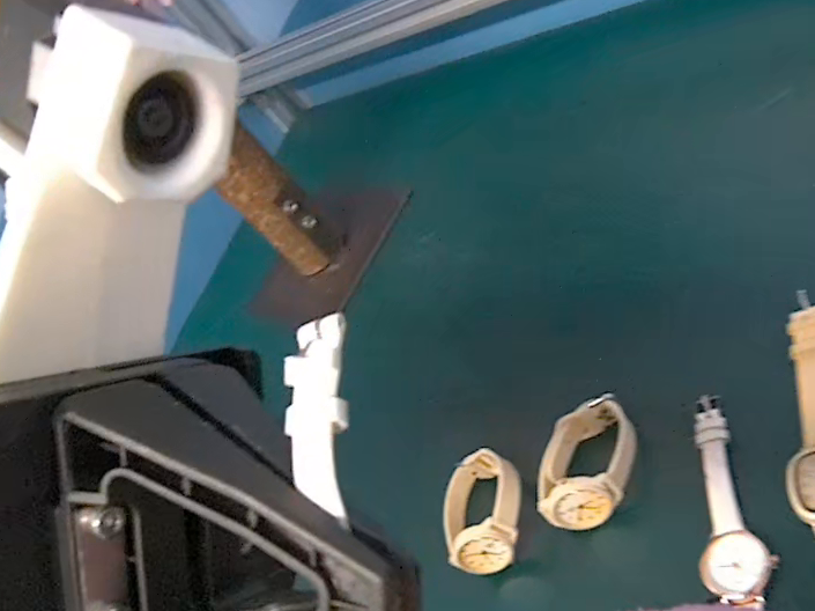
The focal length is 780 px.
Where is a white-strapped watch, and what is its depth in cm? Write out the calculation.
Location: (582, 501)
Edge pixels: (565, 528), (609, 395)
Size in pixels = √((609 - 565)² + (528 - 395)²) = 140 px
Actual size ≈ 7.5 cm
Distance = focal length × actual size / size in pixels = 780 × 7.5 / 140 = 41.8 cm
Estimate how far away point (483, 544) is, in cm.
42.1
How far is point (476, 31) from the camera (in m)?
0.739
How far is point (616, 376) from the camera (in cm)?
45.5
